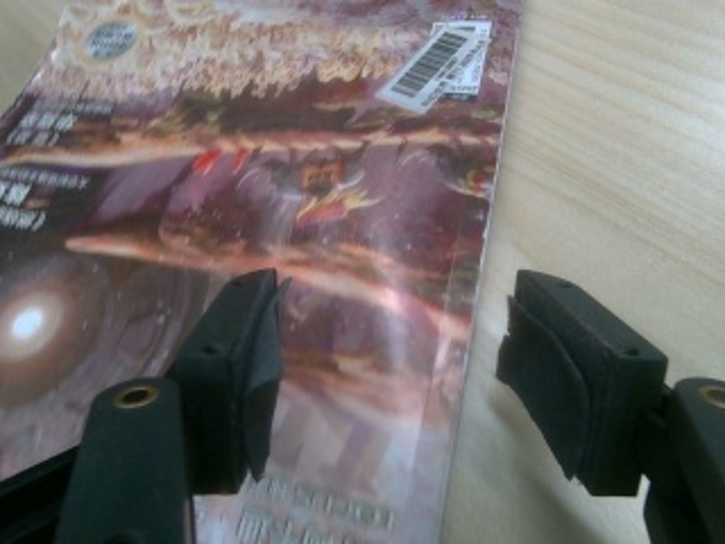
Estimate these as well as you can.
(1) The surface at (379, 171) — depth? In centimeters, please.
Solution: Approx. 14.5 centimeters.
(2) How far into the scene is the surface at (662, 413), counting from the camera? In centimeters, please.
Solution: Approx. 6.8 centimeters.
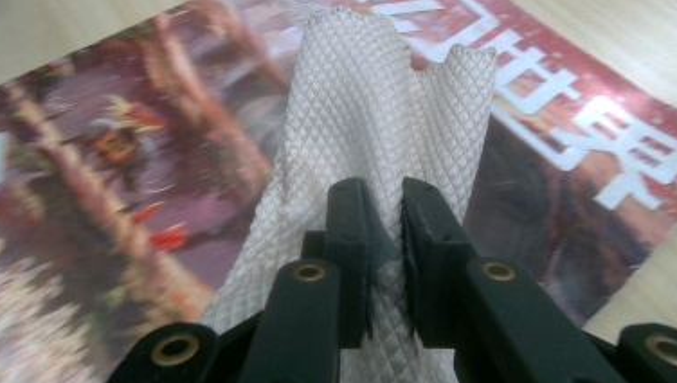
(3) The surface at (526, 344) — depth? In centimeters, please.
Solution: Approx. 5.1 centimeters.
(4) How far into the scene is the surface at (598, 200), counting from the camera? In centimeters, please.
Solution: Approx. 12.5 centimeters.
